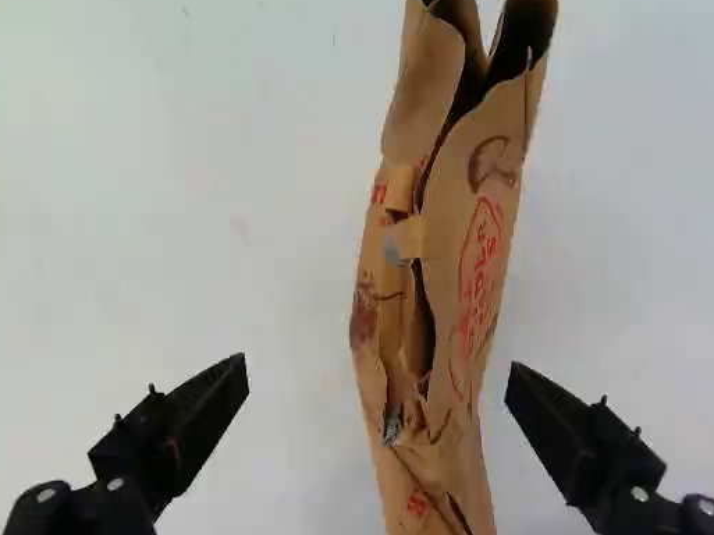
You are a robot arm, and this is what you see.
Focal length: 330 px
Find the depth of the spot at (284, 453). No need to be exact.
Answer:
about 0.55m
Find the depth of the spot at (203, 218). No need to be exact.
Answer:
about 0.52m
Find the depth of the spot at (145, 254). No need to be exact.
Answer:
about 0.54m
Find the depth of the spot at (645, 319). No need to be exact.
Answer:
about 0.45m
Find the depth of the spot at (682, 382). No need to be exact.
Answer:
about 0.45m
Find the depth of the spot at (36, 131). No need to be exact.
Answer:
about 0.54m
